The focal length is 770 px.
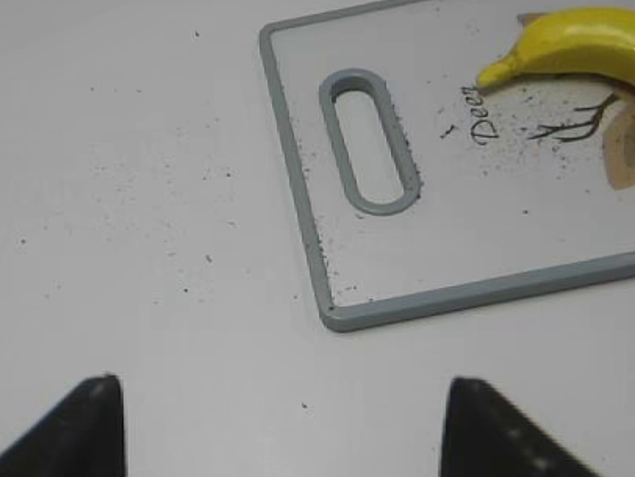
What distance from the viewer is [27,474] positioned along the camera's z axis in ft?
0.28

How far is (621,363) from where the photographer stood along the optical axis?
0.35m

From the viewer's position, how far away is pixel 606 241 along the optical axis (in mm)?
380

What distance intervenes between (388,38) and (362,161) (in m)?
0.10

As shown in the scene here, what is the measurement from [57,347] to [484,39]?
302mm

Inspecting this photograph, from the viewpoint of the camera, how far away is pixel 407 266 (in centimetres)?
37.9

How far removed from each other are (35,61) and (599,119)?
35.0 cm

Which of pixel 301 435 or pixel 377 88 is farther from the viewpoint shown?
pixel 377 88

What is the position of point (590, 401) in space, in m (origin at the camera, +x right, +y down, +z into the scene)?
(0.117, 0.070, 0.343)

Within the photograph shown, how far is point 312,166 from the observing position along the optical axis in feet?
1.39

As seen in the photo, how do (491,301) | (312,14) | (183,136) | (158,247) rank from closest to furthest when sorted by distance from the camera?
1. (491,301)
2. (158,247)
3. (183,136)
4. (312,14)

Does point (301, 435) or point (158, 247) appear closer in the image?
point (301, 435)

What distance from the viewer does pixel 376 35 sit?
0.48 meters

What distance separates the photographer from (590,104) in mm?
431

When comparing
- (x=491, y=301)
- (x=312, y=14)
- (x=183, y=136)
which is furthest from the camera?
(x=312, y=14)

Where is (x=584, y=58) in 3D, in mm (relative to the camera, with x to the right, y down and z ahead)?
(144, -98, 429)

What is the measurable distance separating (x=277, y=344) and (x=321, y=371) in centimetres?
2.5

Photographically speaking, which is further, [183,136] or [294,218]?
[183,136]

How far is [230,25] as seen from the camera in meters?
0.50

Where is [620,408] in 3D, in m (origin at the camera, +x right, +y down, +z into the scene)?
(0.129, 0.073, 0.340)

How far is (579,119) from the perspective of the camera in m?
0.43

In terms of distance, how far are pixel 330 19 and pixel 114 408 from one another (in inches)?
16.35

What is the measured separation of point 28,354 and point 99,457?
0.964ft
